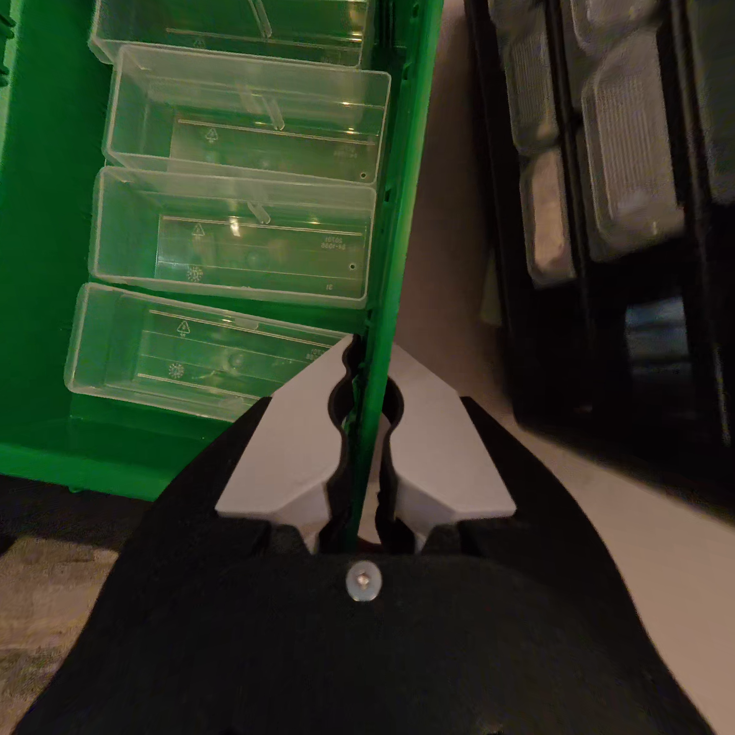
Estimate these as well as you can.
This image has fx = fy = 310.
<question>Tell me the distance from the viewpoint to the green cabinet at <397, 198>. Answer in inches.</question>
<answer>About 3.9 inches.</answer>
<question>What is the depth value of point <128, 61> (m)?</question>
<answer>About 0.157 metres.</answer>
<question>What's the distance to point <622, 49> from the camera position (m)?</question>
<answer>About 0.090 metres.</answer>
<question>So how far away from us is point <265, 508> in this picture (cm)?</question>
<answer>About 6.4 centimetres.</answer>
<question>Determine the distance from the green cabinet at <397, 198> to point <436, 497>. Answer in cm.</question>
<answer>About 8.9 centimetres.</answer>
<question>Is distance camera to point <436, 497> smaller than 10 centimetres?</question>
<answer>Yes.</answer>
